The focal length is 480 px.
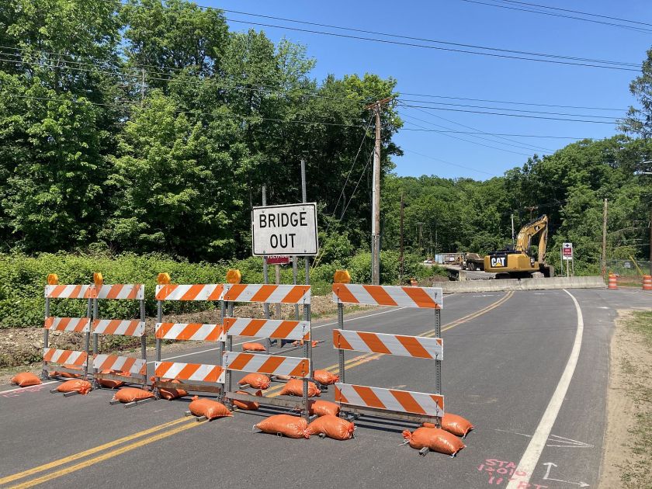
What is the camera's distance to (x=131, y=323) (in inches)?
292

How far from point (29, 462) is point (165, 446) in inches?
50.3

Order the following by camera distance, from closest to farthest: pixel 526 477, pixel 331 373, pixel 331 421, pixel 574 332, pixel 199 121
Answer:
pixel 526 477
pixel 331 421
pixel 331 373
pixel 574 332
pixel 199 121

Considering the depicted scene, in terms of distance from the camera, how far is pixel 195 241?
109ft

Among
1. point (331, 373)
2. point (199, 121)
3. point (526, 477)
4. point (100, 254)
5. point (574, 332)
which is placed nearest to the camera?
point (526, 477)

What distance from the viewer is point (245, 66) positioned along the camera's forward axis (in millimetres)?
36375

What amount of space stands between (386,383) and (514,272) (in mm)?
33273

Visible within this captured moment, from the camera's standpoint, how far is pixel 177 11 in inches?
1533

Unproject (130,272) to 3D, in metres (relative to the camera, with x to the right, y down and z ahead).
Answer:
(-6.84, 0.99, 16.75)

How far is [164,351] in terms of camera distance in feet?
37.6

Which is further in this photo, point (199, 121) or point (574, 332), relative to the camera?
point (199, 121)

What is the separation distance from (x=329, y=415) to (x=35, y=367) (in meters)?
7.59

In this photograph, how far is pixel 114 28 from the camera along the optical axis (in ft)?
116

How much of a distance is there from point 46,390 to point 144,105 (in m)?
31.3

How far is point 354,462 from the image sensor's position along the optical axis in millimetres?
4598

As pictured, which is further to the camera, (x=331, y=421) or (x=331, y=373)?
(x=331, y=373)

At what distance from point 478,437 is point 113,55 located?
38747mm

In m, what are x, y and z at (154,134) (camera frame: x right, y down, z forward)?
(-10.62, -6.81, 29.64)

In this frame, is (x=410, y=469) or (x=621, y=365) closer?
(x=410, y=469)

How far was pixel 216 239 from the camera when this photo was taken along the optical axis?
33.9 m

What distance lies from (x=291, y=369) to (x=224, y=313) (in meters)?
1.40

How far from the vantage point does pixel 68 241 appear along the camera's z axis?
29.0m

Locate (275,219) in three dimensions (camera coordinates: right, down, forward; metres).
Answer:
(-0.92, -0.46, 8.76)
